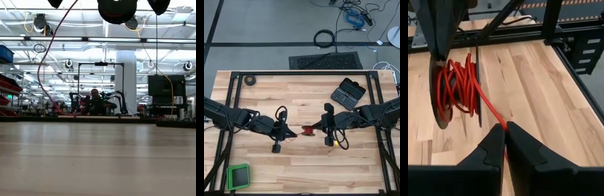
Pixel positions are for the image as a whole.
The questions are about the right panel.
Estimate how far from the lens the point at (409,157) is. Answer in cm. 33.5 cm.
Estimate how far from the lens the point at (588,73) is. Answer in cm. 79.1 cm.
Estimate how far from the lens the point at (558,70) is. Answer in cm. 52.5 cm.
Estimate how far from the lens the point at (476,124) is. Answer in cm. 39.3 cm.
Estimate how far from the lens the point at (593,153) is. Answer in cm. 36.1 cm.
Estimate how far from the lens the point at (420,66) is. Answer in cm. 51.9 cm.
